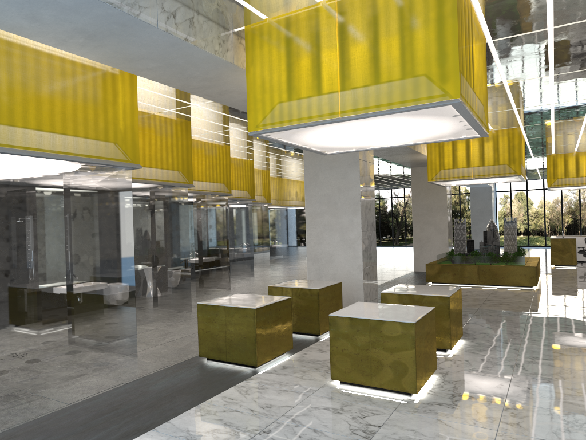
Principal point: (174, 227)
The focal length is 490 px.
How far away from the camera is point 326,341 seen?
10.9 m

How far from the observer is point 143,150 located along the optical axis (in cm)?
1338

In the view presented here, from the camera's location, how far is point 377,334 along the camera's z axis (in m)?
7.46

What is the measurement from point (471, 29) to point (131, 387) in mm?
7657

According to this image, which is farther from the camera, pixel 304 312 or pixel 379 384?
pixel 304 312

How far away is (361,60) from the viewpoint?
695 centimetres

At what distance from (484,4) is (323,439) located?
6.84 metres

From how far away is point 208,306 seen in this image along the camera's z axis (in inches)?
369

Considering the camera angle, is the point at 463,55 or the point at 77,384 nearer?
the point at 463,55

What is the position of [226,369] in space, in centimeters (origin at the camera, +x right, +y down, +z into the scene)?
(96, 261, 899)

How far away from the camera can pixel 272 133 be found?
8096 millimetres

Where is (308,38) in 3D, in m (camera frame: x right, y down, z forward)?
(2.05, -2.87, 7.42)

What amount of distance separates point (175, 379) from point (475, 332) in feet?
24.7

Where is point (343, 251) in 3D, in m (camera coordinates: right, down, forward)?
(4.77, 0.69, 13.82)

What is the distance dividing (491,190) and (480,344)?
3843 cm

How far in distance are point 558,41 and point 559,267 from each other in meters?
21.3

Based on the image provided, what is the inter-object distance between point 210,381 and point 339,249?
23.6 ft

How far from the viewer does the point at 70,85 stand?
8608 millimetres

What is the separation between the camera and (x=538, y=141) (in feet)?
69.1

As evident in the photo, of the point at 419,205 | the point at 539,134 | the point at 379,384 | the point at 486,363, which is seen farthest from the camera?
the point at 419,205

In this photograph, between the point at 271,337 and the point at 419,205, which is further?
the point at 419,205

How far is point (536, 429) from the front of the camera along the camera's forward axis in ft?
19.9

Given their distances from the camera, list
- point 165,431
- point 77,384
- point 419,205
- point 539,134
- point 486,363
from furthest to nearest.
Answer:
point 419,205 > point 539,134 > point 486,363 > point 77,384 > point 165,431
